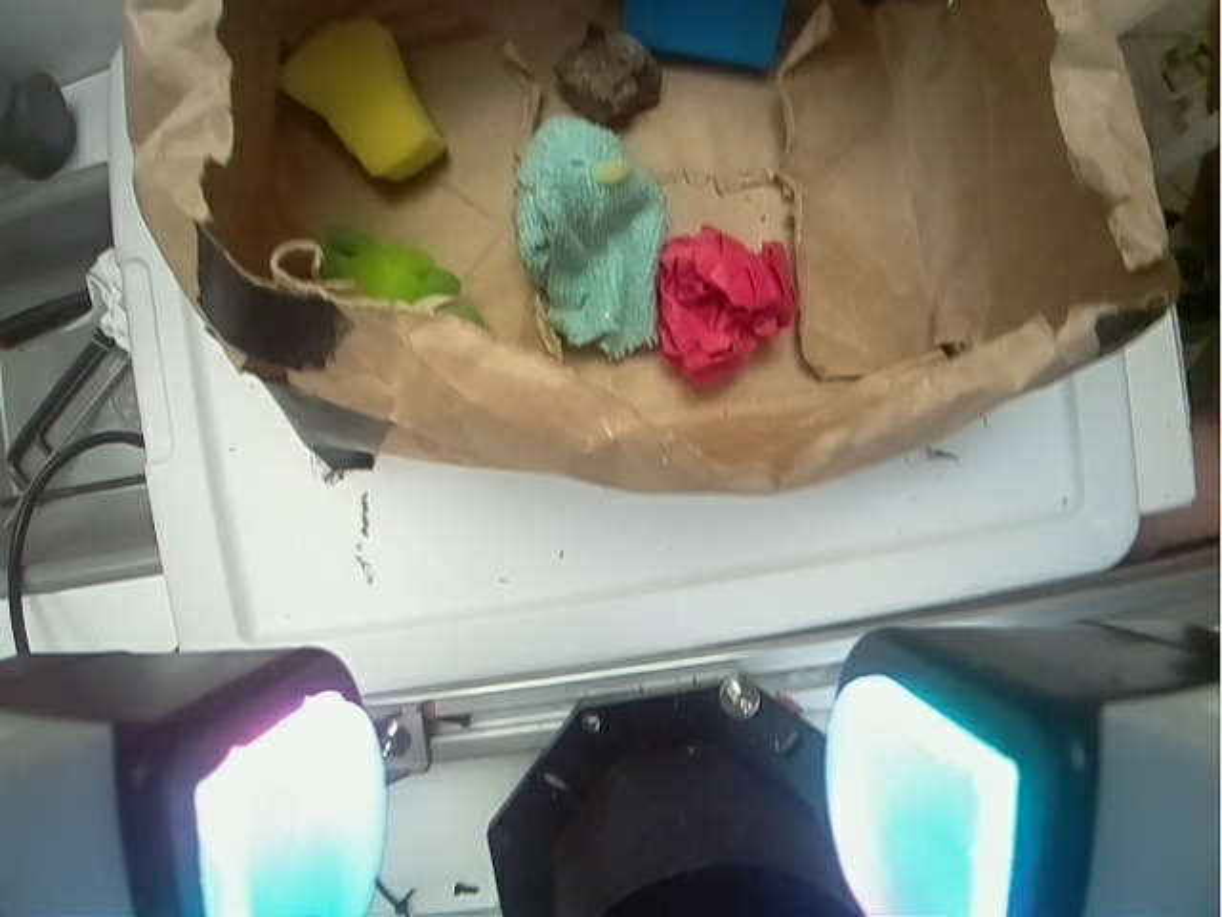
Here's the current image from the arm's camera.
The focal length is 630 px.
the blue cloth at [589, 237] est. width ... 0.05 meters
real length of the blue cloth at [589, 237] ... 0.08 meters
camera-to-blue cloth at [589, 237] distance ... 0.22 meters
